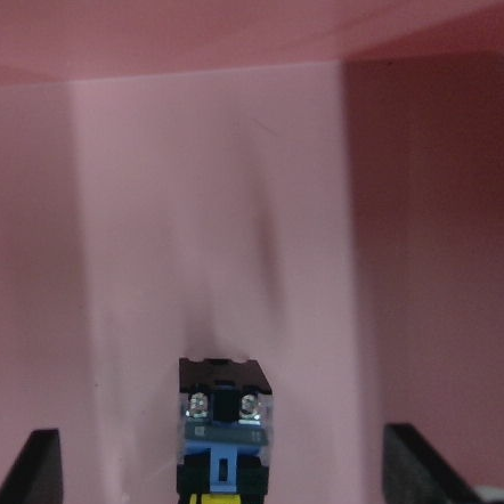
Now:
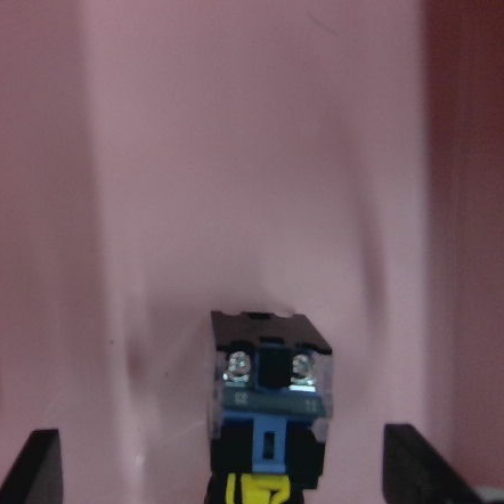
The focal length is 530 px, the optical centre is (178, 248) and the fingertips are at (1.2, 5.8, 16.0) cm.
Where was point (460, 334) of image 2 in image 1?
[386, 375]
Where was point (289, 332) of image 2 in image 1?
[239, 376]
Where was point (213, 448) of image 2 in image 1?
[178, 473]
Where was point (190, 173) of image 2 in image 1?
[162, 245]
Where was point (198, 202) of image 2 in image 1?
[168, 268]
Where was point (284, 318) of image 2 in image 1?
[239, 364]
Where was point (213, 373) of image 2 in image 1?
[179, 410]
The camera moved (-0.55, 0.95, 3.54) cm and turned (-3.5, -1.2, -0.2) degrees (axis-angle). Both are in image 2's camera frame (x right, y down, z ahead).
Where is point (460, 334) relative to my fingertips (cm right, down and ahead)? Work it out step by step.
Same point in image 1: (386, 375)
Lens distortion: small
Without the rotation = (386, 375) rotated by (3.5, 1.2, 0.2) degrees = (396, 343)
Shift in x = 396 - 460 = -64 px
Pixels from centre = 396 - 178 = 218 px
Depth = (focal length · move right - pixels from centre · move ahead) / shift = (530 · (-0.55) - 218 · 3.54) / (-64) = (-291.5 - 771.72) / (-64) = -1063.22 / (-64) = 16.6 cm
Right of the camera = (x - centre x) · depth / focal length = (460 - 178) · 16.6 / 530 = 8.8 cm
Down from the camera = (y - centre y) · depth / focal length = (334 - 248) · 16.6 / 530 = 2.7 cm
From the fingertips = (right, down, depth) - fingertips = (8.8, 2.7, 16.6) - (1.2, 5.8, 16.0) = (7.6, -3.1, 0.6) cm
Between the fingers? no
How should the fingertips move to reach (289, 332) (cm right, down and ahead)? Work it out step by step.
Same point in image 1: (239, 376)
Lens distortion: small
Without the rotation = (239, 376) rotated by (3.5, 1.2, 0.2) degrees = (249, 343)
Shift in x = 249 - 289 = -40 px
Pixels from centre = 249 - 178 = 71 px
Depth = (focal length · move right - pixels from centre · move ahead) / shift = (530 · (-0.55) - 71 · 3.54) / (-40) = (-291.5 - 251.34) / (-40) = -542.84 / (-40) = 13.6 cm
Right of the camera = (x - centre x) · depth / focal length = (289 - 178) · 13.6 / 530 = 2.8 cm
Down from the camera = (y - centre y) · depth / focal length = (332 - 248) · 13.6 / 530 = 2.2 cm
From the fingertips = (right, down, depth) - fingertips = (2.8, 2.2, 13.6) - (1.2, 5.8, 16.0) = (1.6, -3.6, -2.4) cm
Between the fingers? no
